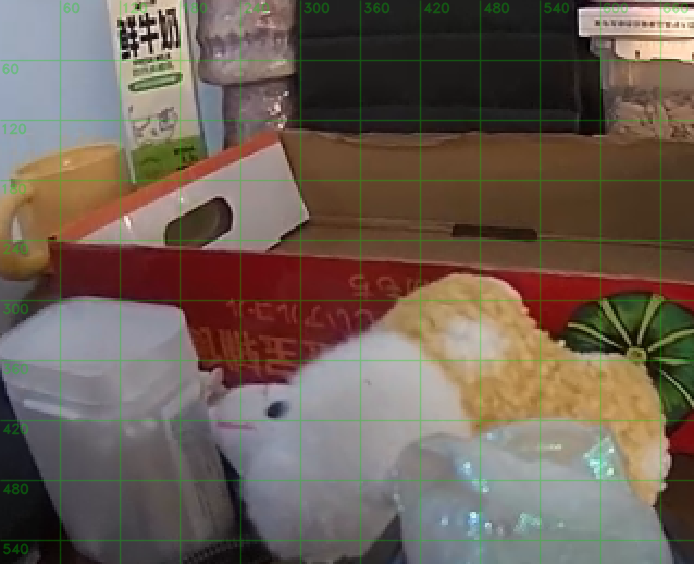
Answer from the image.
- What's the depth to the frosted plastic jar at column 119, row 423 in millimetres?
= 219
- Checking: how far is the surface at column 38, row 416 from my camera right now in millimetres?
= 232
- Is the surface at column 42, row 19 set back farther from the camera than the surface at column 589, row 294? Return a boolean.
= True
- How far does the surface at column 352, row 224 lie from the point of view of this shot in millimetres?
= 570
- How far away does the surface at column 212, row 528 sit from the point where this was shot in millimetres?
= 245
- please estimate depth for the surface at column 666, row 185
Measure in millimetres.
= 454
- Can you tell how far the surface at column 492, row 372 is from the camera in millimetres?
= 226
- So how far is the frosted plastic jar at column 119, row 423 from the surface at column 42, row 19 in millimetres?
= 951
